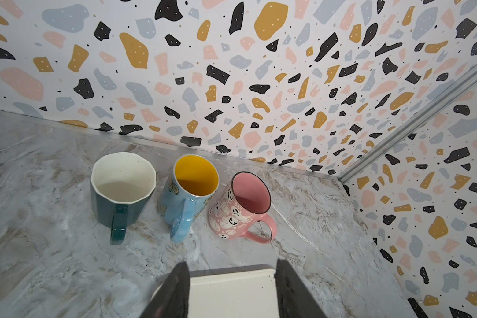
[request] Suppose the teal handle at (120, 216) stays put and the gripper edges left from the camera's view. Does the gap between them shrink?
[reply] Yes.
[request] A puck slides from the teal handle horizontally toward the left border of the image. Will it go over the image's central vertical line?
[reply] No.
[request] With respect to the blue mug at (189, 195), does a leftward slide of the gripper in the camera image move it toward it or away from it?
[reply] Toward it.
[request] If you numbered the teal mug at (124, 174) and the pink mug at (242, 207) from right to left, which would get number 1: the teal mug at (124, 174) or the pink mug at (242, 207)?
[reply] The pink mug.
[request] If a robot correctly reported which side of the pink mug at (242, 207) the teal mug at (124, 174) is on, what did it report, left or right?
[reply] Left.
